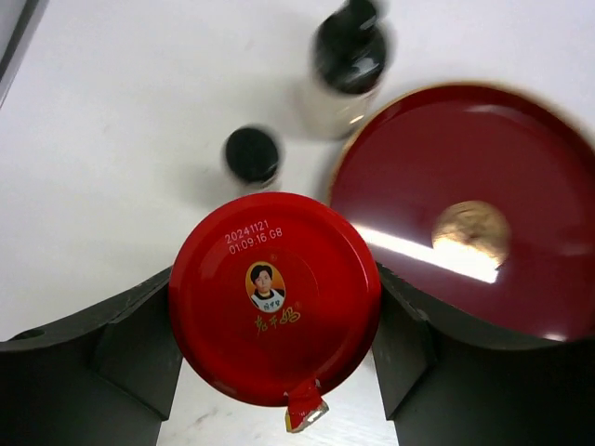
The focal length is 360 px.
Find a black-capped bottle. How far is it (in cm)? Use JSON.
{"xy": [348, 64], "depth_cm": 25.1}
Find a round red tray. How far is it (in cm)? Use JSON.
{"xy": [466, 183], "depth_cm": 35.9}
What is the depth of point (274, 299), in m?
0.110
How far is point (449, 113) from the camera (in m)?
0.367
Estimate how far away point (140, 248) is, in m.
0.338
